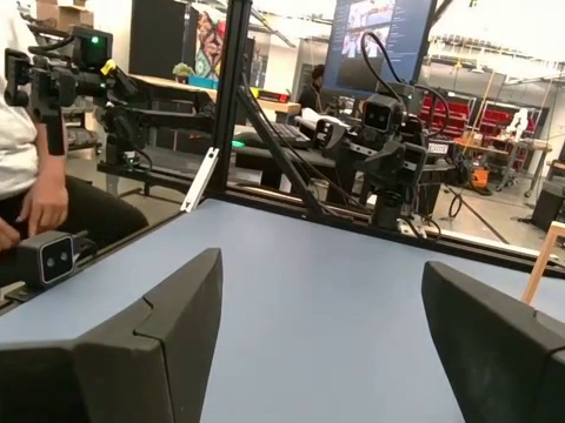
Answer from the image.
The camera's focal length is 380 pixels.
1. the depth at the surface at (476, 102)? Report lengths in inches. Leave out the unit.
188.3
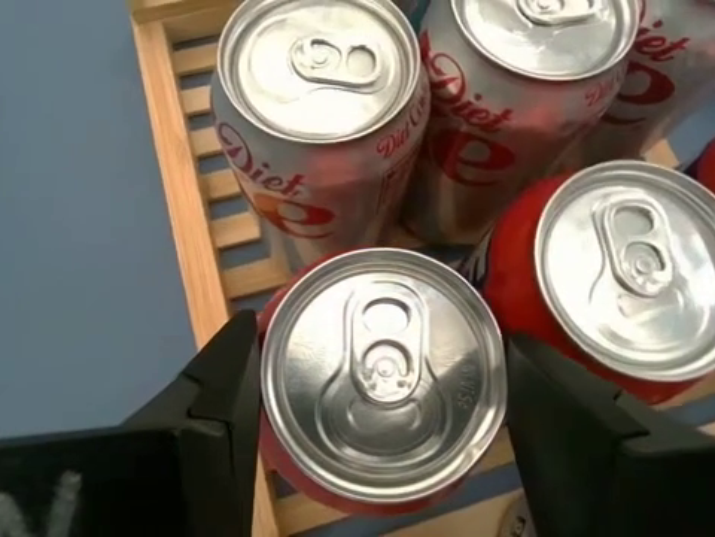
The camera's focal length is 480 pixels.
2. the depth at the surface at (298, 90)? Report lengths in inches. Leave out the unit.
5.1
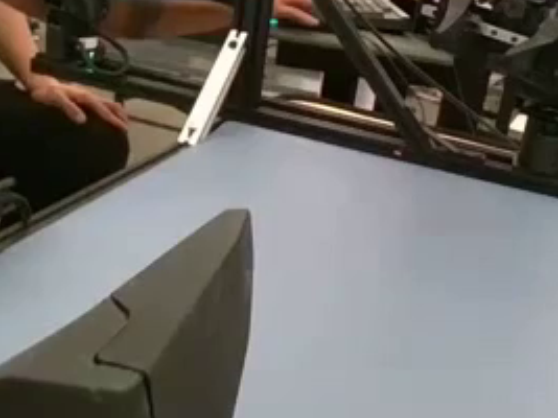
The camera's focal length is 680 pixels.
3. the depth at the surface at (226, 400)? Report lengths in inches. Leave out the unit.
3.6
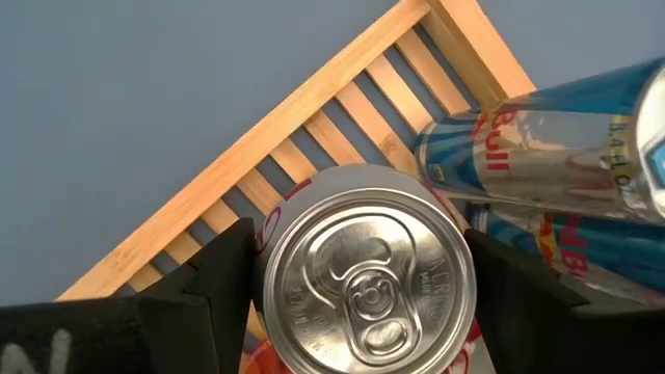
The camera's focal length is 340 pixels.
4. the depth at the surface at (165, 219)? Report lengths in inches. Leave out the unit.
7.4
